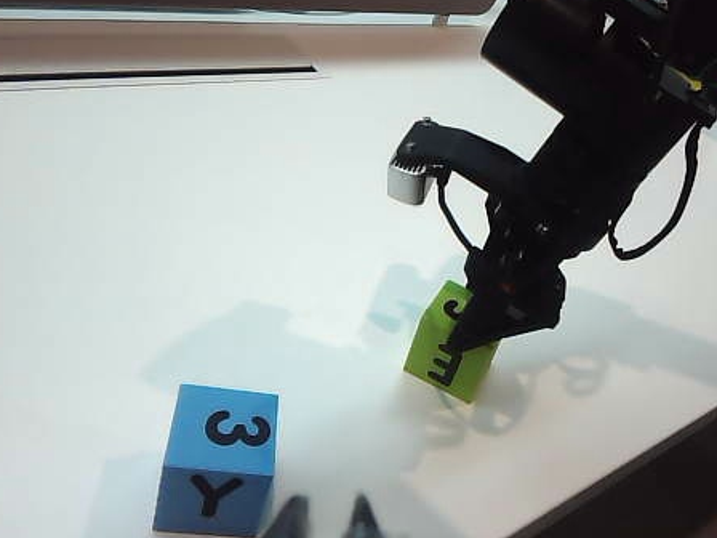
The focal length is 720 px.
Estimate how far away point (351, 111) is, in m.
0.82
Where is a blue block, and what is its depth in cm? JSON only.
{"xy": [221, 447], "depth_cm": 35.4}
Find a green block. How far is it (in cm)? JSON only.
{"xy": [460, 372], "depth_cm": 48.6}
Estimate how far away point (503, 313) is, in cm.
43.4
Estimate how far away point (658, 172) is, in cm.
92.0
